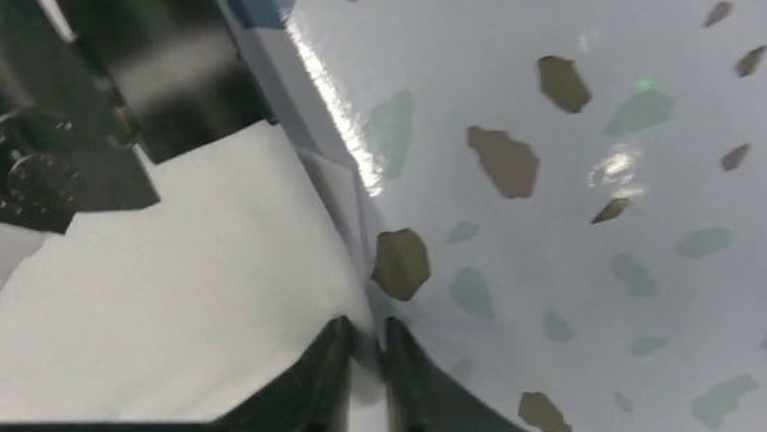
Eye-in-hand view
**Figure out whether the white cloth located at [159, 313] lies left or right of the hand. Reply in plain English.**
Left, no doubt.

